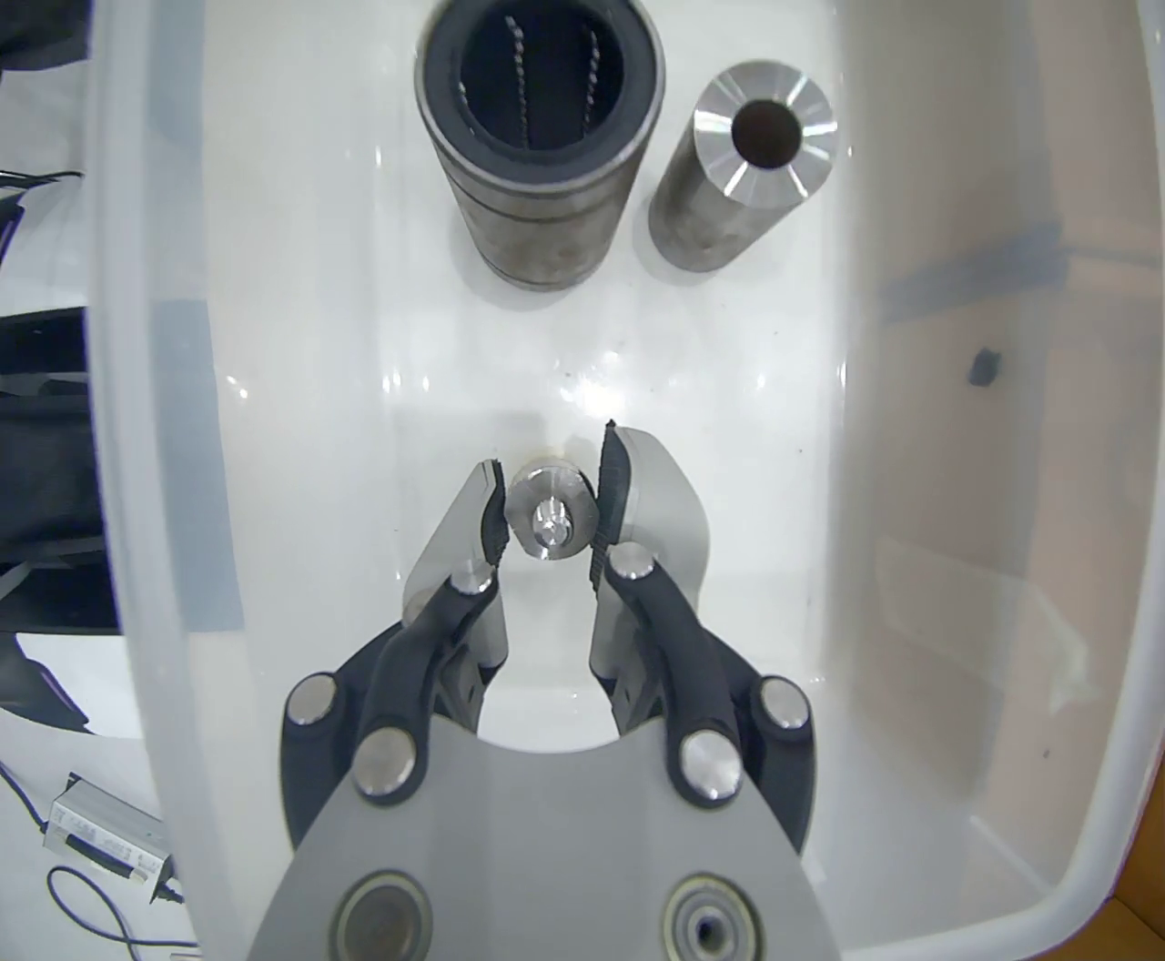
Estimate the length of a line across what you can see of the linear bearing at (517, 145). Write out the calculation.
Physical size ≈ 4.3 cm
Endpoints: (433, 145), (647, 145)
Size in pixels = 647 − 433 = 214 px
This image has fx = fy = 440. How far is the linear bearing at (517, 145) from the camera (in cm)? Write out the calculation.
Depth = focal length × physical size / size in pixels = 440 × 4.3 / 214 = 8.8 cm
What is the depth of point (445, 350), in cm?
15.6
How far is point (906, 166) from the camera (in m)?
0.129
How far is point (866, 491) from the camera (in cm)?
15.6
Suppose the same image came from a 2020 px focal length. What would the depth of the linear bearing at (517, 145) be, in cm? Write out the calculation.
Depth = focal length × physical size / size in pixels = 2020 × 4.3 / 214 = 40.6 cm
